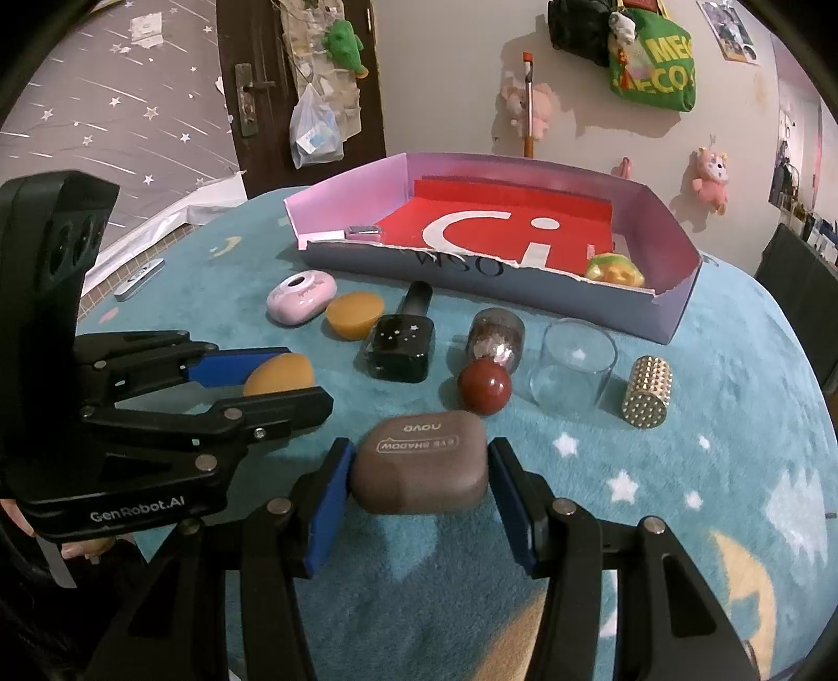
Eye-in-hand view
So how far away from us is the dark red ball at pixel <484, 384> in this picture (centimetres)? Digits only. 13.9
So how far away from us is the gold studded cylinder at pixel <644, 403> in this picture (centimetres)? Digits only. 12.6
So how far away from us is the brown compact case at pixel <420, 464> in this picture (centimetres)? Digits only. 10.0
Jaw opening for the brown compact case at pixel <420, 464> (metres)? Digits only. 0.046
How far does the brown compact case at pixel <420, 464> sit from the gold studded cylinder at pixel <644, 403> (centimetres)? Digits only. 11.2
